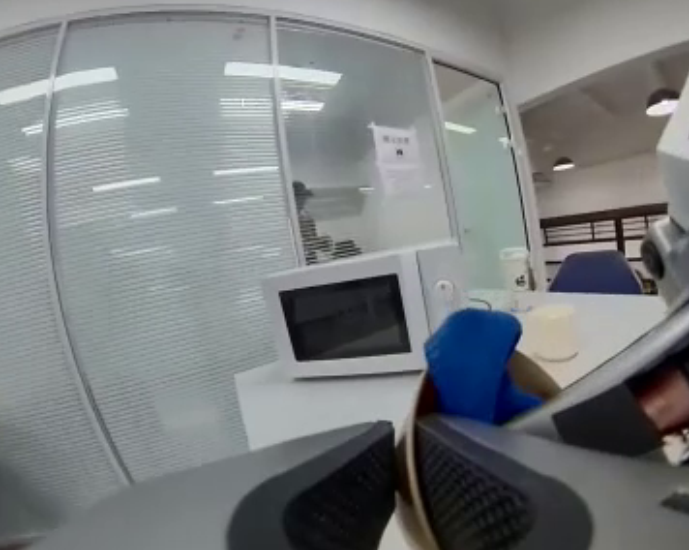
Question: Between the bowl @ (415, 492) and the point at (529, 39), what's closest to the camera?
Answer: bowl @ (415, 492)

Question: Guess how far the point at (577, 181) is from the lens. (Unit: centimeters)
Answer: 278.9

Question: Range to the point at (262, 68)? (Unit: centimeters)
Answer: 129.1

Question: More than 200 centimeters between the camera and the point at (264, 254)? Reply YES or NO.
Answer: NO

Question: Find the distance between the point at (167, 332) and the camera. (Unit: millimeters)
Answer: 1150

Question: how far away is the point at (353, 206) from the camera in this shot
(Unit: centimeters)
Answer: 151.1

